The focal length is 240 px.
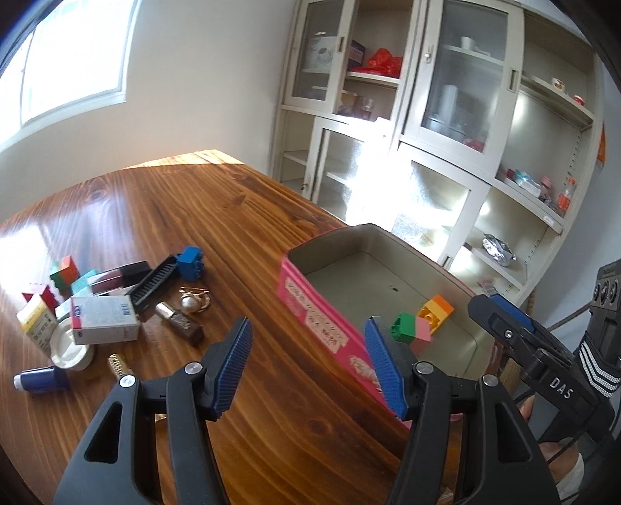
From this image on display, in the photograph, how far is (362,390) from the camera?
203 millimetres

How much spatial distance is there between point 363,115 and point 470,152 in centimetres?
65.9

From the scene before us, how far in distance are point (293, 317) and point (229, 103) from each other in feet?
4.479

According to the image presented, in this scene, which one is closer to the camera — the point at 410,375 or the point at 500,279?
the point at 410,375

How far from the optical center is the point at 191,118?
1.026m

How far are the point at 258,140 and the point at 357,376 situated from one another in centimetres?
153.9

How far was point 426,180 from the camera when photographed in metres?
0.892

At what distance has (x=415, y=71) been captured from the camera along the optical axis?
67.9cm

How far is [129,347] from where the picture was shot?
0.604ft

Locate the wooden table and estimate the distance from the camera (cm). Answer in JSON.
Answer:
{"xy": [194, 202], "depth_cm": 43.4}

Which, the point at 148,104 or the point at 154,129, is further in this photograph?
the point at 154,129

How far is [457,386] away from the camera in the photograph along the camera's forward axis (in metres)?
0.065

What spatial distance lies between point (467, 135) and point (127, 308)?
1.096 m

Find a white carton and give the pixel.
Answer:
(103, 319)

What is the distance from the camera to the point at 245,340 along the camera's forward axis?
10.5cm

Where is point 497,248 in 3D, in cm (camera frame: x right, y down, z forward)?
(82.9, -4.9, 78.9)

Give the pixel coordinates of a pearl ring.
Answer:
(192, 303)

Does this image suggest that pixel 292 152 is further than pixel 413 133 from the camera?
Yes

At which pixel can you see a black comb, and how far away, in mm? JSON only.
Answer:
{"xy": [153, 283], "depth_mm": 245}

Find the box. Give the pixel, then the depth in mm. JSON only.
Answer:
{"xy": [322, 323], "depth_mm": 222}

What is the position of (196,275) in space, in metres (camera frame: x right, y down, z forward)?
(-0.138, 0.020, 0.275)

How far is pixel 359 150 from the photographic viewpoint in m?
1.076

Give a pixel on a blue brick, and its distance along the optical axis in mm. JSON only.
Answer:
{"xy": [190, 262], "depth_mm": 258}
